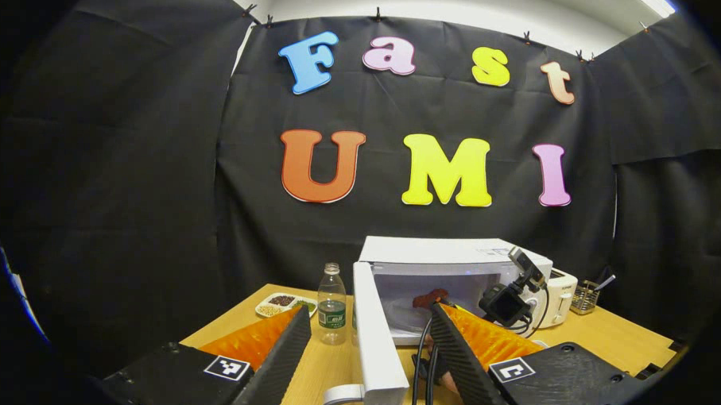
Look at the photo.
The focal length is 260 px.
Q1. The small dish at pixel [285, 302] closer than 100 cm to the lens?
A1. Yes.

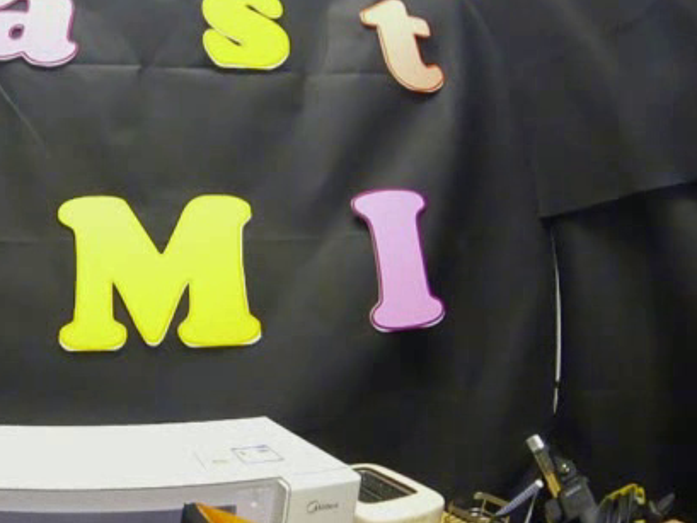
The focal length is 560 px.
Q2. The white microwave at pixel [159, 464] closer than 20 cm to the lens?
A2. No.

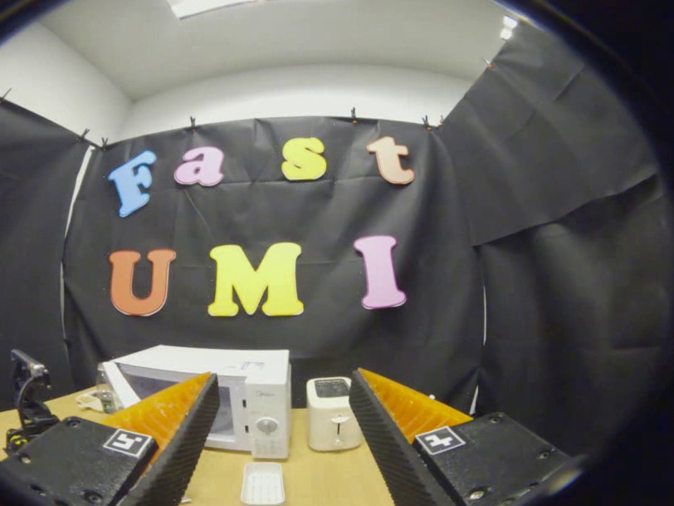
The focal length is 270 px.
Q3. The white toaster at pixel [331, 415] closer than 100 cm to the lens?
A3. Yes.

